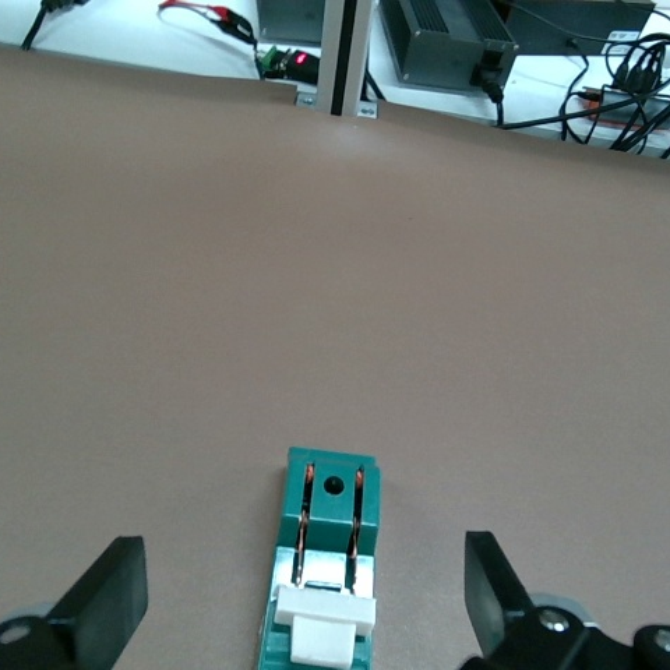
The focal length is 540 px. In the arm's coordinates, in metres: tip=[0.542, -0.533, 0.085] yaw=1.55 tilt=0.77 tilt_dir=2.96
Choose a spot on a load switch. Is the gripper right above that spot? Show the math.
Load switch: at (323, 566)
Spot straight below the gripper: (296, 587)
Offset right in the picture ≈ 0.012 m
Offset up in the picture ≈ 0.011 m
Picture right, in the arm's axes = (cos(yaw), sin(yaw)) = (cos(1.55), sin(1.55)) = (0.021, 1.000)
Picture up, in the arm's axes = (-sin(yaw), cos(yaw)) = (-1.000, 0.021)
Move = offset right × picture right + offset up × picture up = 0.012 × (0.021, 1.000) + 0.011 × (-1.000, 0.021) = (-0.011, 0.012) m
Target = tip + move = (0.542, -0.533) + (-0.011, 0.012) = (0.531, -0.521) m
Distance to move = √((-0.011)² + 0.012²) = 0.016 m
Lined up (within 0.02 m)? 0.016 < 0.02, so yes
